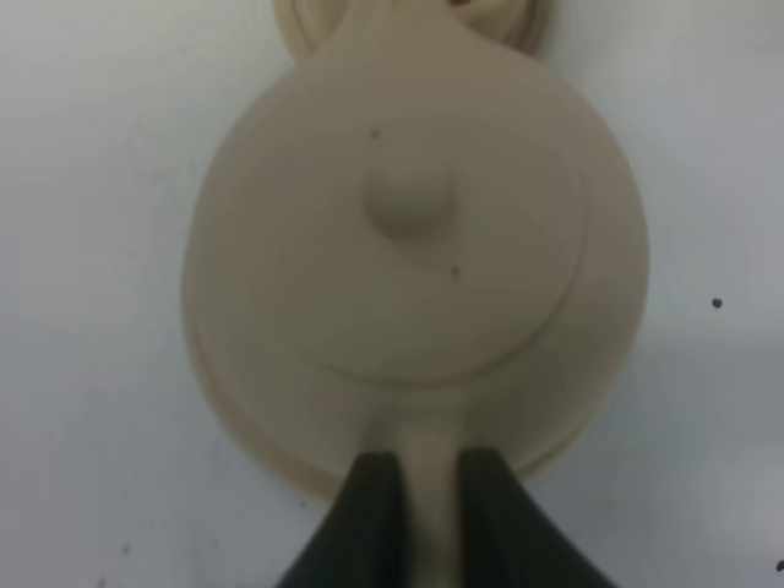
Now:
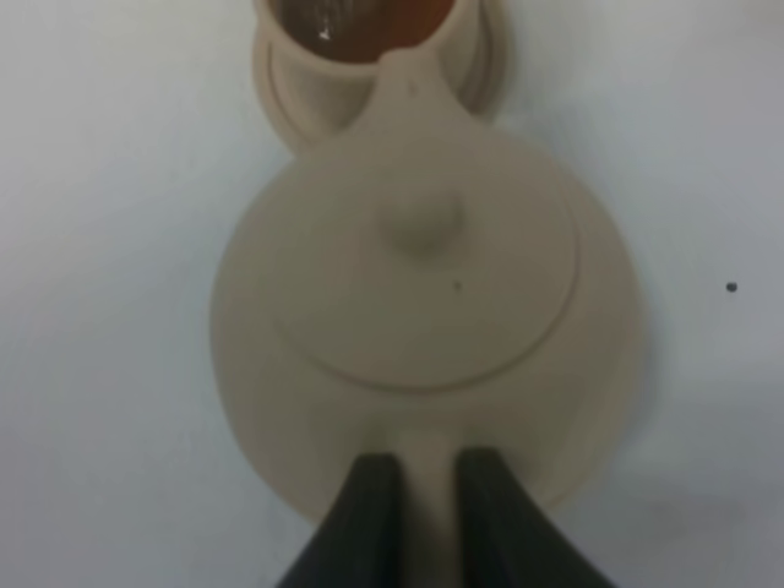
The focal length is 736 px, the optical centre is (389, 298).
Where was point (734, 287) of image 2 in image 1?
[720, 303]
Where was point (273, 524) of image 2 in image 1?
[218, 467]
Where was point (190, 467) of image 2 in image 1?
[135, 393]
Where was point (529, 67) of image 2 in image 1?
[568, 35]
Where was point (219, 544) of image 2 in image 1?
[155, 479]
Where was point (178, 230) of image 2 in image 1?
[158, 131]
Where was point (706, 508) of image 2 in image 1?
[649, 512]
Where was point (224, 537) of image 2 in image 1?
[162, 472]
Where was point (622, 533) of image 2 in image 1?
[567, 524]
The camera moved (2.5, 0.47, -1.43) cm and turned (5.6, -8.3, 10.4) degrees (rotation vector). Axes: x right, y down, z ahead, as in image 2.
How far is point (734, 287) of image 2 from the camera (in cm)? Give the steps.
In image 1: (720, 303)
Lens distortion: small
Corrected for the turn = (720, 303) rotated by (-5.6, 8.3, -10.4) degrees = (860, 303)
Disparity in x = 860 - 734 = 126 px
Pixels from centre = 860 - 389 = 471 px
Depth = (focal length × move right - pixels from centre × move ahead) / disparity = (736 × 2.5 - 471 × (-1.43)) / 126 = (1840 - (-673.53)) / 126 = 2513.53 / 126 = 19.9 cm
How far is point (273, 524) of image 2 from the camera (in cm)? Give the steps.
In image 1: (218, 467)
Lens distortion: small
Corrected for the turn = (218, 467) rotated by (-5.6, 8.3, -10.4) degrees = (364, 559)
Disparity in x = 364 - 273 = 91 px
Pixels from centre = 364 - 389 = -25 px
Depth = (focal length × move right - pixels from centre × move ahead) / disparity = (736 × 2.5 - (-25) × (-1.43)) / 91 = (1840 - 35.75) / 91 = 1804.25 / 91 = 19.8 cm
